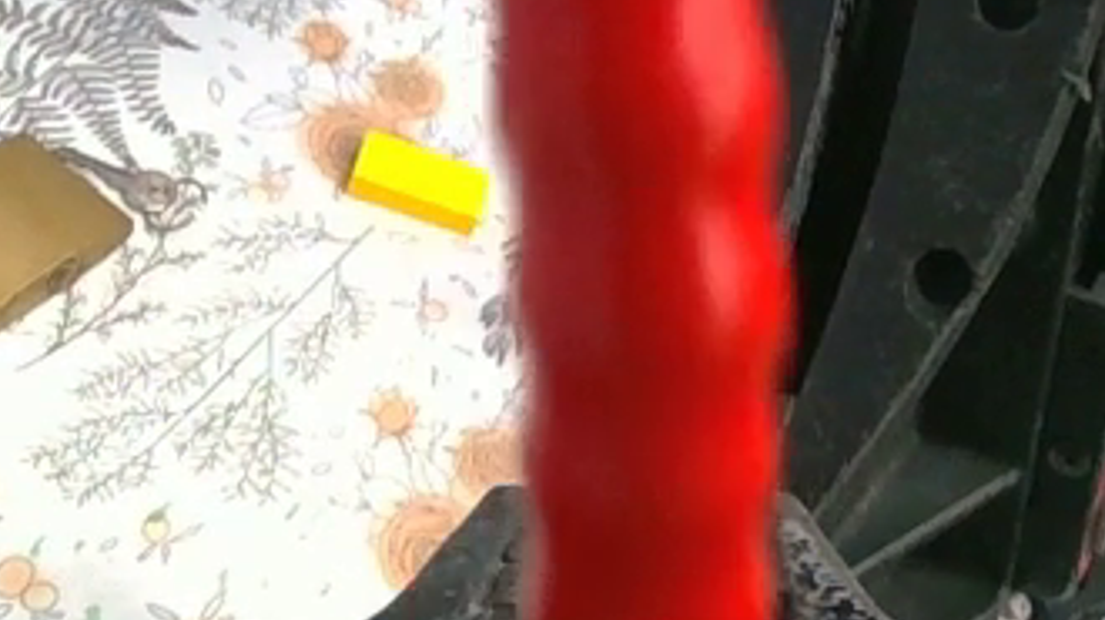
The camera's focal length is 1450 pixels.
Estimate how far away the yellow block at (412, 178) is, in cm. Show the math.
Actual size ~ 5.0 cm
Opposite edges: (356, 159), (482, 203)
Size in pixels = sqrt((482 - 356)**2 + (203 - 159)**2) = 133 px
Depth = focal length * actual size / size in pixels = 1450 * 5.0 / 133 = 54.5 cm
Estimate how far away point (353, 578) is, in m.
0.457
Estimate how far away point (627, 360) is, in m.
0.072
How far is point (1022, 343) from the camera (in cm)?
18.9
